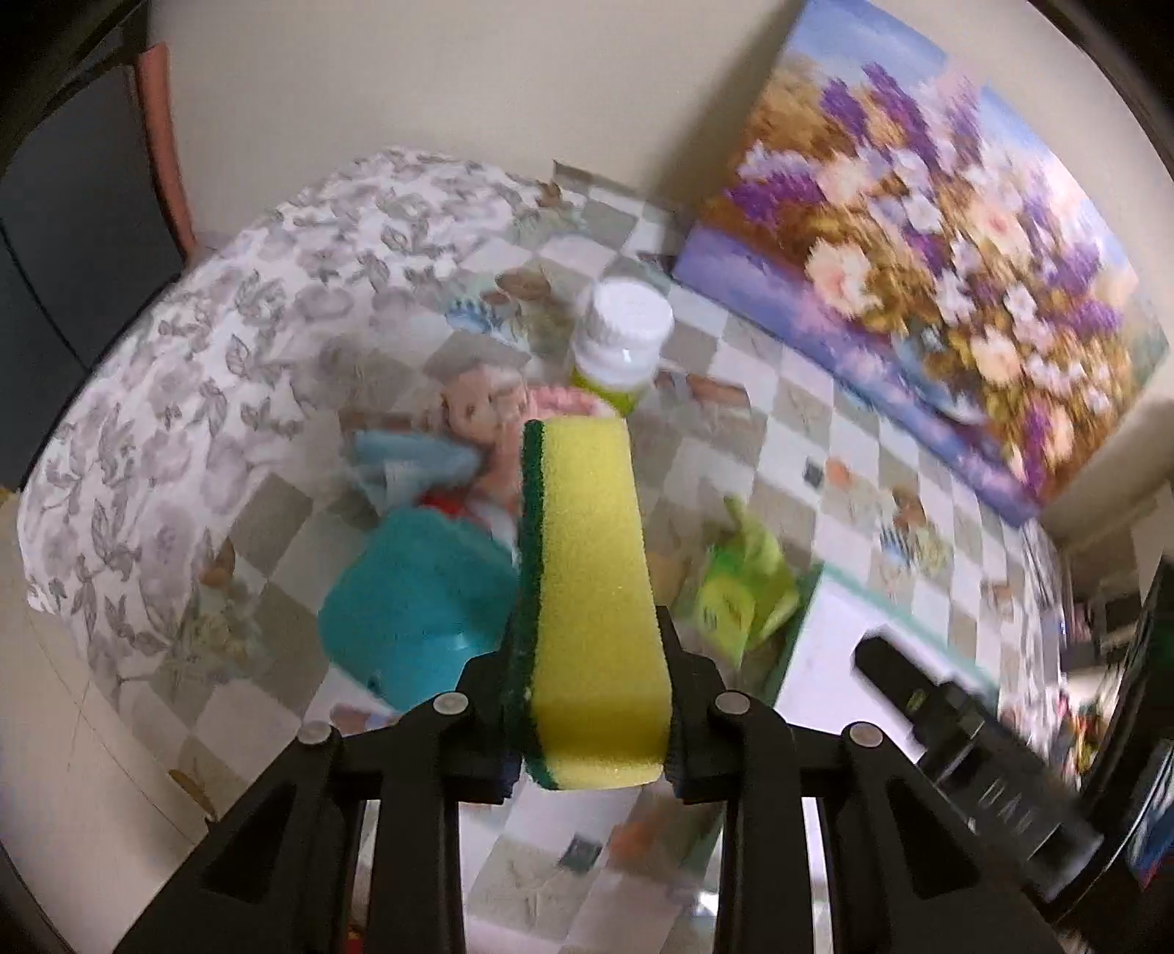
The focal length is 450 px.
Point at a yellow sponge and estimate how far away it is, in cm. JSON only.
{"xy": [588, 700], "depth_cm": 7.7}
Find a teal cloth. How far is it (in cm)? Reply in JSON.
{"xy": [430, 594], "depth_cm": 17.1}
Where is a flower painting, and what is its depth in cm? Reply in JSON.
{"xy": [907, 223], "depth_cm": 27.9}
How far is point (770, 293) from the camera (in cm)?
38.9
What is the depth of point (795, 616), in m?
0.276
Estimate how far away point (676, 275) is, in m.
0.413
